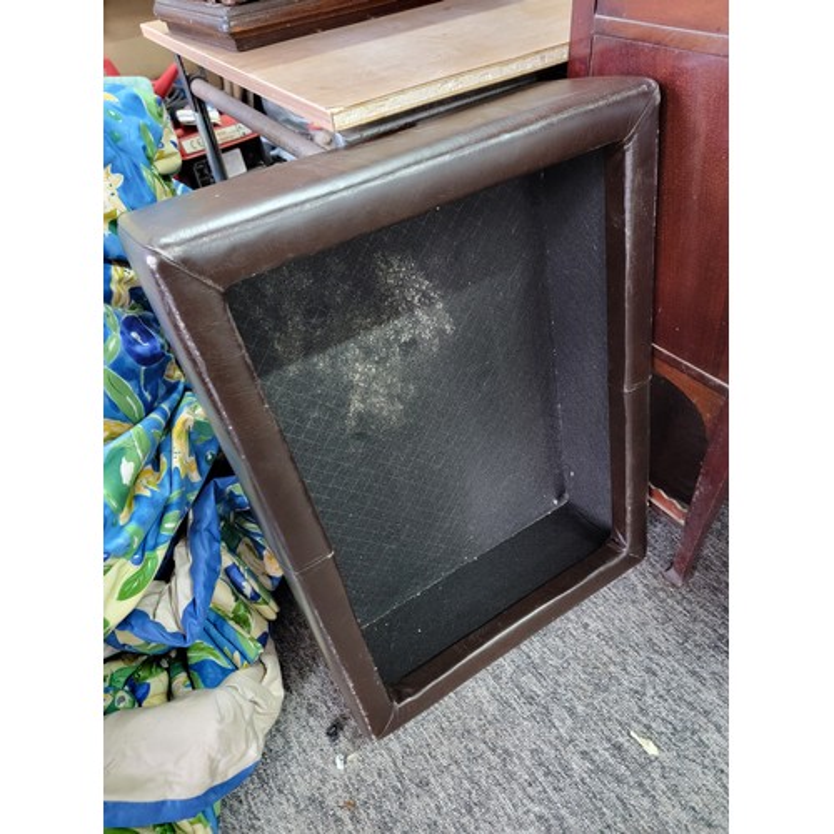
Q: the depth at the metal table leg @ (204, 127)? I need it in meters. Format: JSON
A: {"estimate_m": 1.52}
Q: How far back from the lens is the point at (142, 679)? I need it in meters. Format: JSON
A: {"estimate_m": 1.24}
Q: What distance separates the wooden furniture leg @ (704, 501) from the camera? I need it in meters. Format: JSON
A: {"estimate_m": 1.23}
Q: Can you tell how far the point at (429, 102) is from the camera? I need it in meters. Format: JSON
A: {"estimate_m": 1.07}
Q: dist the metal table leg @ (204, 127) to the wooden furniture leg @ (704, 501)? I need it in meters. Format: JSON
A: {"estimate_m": 0.88}
